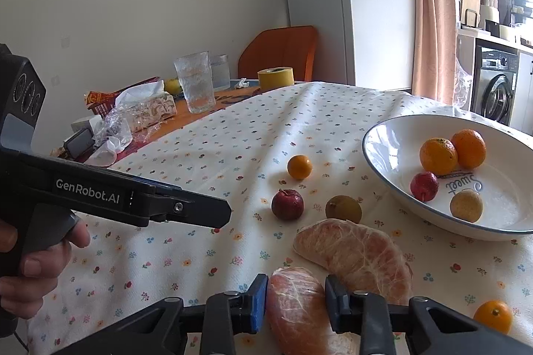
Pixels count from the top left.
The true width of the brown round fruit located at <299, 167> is 1.0 inches.
